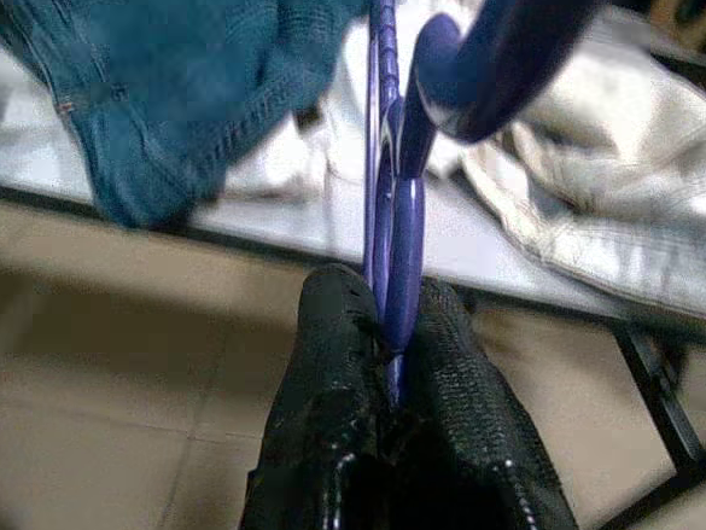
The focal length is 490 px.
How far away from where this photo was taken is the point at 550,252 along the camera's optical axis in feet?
0.97

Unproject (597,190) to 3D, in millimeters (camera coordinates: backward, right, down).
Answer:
(-310, 155, -47)

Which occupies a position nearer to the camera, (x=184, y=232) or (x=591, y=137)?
(x=184, y=232)

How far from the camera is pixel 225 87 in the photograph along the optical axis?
0.23 m

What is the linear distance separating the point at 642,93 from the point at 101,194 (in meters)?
0.35

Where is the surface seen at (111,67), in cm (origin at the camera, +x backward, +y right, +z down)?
(-24.0, -12.1, -10.0)

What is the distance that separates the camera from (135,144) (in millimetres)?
218

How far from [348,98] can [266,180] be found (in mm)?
83

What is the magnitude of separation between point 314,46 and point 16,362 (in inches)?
35.46

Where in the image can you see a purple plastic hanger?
(392, 147)

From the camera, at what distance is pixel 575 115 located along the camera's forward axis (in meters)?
0.34

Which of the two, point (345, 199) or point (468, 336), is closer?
point (468, 336)

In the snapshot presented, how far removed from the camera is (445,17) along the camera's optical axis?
0.06 m

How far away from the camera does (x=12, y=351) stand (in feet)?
2.88

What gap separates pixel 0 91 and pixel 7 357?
31.45 inches

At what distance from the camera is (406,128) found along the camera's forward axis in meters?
0.07

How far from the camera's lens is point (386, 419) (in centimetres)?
6.1

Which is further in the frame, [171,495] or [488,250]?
[171,495]
